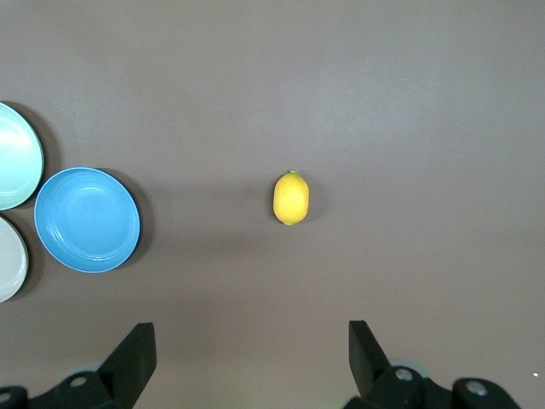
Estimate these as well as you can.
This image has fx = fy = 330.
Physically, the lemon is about 3.5 inches in length.
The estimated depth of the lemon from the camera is 20.8 inches.
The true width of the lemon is 2.2 inches.
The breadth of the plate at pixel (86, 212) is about 7.6 inches.
